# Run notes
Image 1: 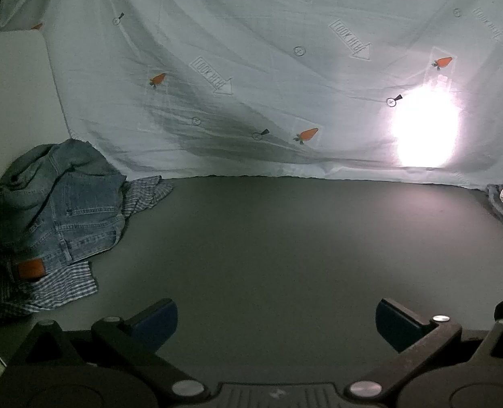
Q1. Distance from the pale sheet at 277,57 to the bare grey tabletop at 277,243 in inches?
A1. 20.1

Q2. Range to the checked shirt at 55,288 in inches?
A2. 20.1

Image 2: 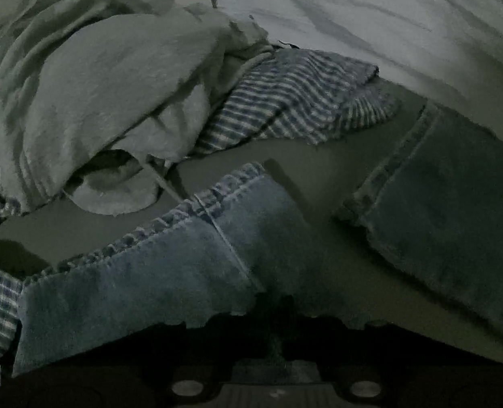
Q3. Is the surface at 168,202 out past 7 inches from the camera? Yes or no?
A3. Yes

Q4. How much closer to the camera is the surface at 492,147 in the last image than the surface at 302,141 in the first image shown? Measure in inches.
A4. 23.4

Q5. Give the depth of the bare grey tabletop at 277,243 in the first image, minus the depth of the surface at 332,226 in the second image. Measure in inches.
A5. 17.5

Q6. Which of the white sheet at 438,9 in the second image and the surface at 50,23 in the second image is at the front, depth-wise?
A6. surface at 50,23 in the second image

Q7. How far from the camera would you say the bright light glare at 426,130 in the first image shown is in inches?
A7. 31.1

